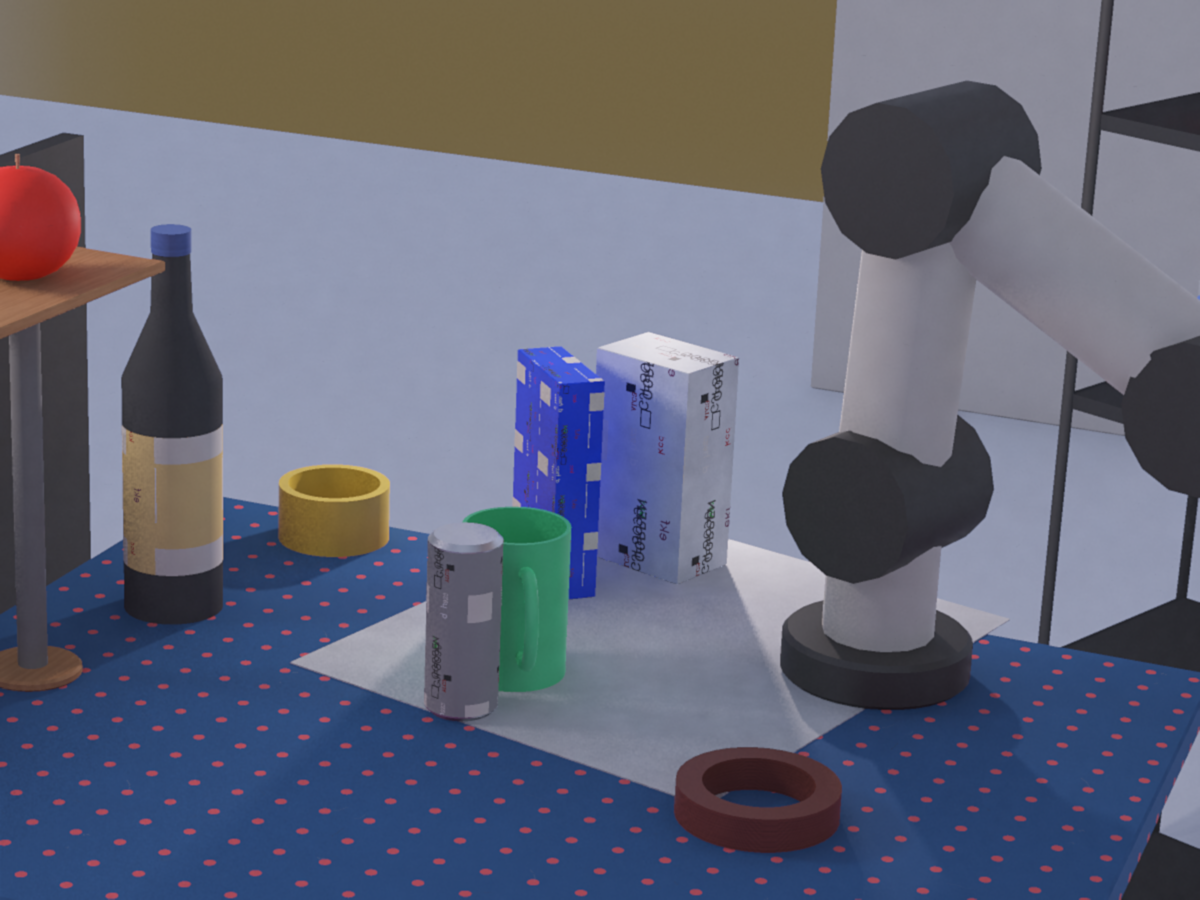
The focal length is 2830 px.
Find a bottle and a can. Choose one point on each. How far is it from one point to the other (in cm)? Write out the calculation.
Bottle: pixel (172, 452), depth ≈ 211.3 cm
Can: pixel (463, 621), depth ≈ 198.0 cm
Difference across the image ≈ 25.3 cm
Depth difference = 211.3 - 198.0 = 13.3 cm
Distance = sqrt(difference across the image^2 + depth difference^2) = sqrt(25.3^2 + 13.3^2) = 28.6 cm
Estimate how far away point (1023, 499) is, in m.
4.81
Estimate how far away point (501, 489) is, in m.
4.75
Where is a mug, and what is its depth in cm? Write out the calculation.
Pixel: (531, 595)
Edges: (513, 507), (551, 685)
Span in pixels = sqrt((551 - 513)^2 + (685 - 507)^2) = 182 px
Actual span ≈ 13.6 cm
Distance = focal length * actual span / span in pixels = 2830 * 13.6 / 182 = 211.5 cm
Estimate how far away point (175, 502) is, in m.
2.13
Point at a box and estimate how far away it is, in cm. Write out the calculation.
Pixel: (666, 456)
Edges: (655, 576), (669, 338)
Span in pixels = sqrt((669 - 655)^2 + (576 - 338)^2) = 238 px
Actual span ≈ 19.3 cm
Distance = focal length * actual span / span in pixels = 2830 * 19.3 / 238 = 229.5 cm
